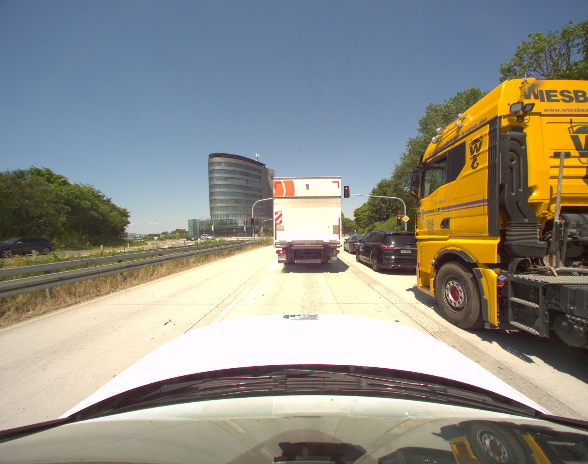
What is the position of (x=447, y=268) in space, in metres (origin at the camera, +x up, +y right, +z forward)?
(-0.64, 2.55, 3.75)

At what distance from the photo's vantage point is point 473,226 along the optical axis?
10.7 feet

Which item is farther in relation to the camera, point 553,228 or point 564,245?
point 564,245

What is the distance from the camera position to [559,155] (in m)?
2.93

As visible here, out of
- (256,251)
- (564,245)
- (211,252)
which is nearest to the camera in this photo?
(564,245)

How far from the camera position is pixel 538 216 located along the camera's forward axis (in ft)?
9.79

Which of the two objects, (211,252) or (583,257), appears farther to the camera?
(211,252)

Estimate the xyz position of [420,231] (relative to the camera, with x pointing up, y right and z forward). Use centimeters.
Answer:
(-1, 264, 474)

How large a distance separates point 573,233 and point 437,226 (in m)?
1.59

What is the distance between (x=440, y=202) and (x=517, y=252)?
1.41m

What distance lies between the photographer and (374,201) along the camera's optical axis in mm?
49248

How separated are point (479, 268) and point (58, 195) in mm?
40352

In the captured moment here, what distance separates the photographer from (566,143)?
2.96 meters

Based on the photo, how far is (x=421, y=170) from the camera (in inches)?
188

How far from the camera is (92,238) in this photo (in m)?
34.2

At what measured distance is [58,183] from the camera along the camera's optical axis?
2791cm

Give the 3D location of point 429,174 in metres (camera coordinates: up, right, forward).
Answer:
(1.14, 2.68, 4.51)

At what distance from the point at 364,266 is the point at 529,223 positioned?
7.12m

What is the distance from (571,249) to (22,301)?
9.82m

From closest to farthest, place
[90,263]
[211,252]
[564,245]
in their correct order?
[564,245]
[90,263]
[211,252]

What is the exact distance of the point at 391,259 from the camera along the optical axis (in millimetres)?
7890

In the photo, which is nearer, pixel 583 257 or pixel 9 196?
pixel 583 257

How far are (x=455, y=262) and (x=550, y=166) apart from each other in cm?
170
